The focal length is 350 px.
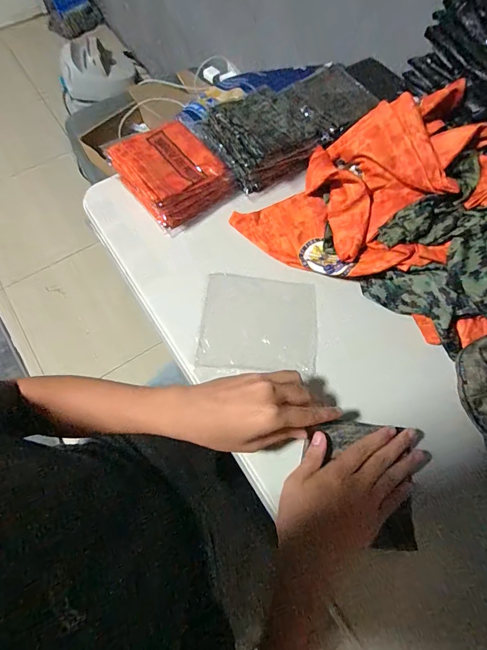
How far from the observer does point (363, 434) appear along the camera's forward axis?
38.0 cm

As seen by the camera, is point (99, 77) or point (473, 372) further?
point (99, 77)

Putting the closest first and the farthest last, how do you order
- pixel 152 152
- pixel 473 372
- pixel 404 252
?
pixel 473 372, pixel 404 252, pixel 152 152

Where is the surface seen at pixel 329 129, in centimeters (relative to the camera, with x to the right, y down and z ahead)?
(13.3, -30.2, 53.4)

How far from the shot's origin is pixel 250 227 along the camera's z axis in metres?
0.50

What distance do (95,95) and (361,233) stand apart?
125.9cm

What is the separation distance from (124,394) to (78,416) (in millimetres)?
64

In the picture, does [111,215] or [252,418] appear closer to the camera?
[252,418]

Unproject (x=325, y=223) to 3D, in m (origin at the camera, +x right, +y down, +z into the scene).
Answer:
(0.120, -0.148, 0.504)

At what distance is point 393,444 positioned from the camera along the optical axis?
14.67 inches

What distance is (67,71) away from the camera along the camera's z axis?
3.847 ft

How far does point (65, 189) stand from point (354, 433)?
1843mm

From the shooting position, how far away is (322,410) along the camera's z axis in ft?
1.18

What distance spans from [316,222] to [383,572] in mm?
449

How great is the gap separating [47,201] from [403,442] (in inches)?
75.72

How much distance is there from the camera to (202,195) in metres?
0.49

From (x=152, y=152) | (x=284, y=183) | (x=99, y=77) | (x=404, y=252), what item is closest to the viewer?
(x=404, y=252)

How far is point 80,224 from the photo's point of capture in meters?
1.77

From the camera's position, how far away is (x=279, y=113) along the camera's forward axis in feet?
1.70

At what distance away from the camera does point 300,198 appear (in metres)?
0.52

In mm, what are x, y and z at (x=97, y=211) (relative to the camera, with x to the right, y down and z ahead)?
(-213, -167, 520)

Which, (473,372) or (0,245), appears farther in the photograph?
(0,245)

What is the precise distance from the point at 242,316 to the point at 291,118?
0.31m
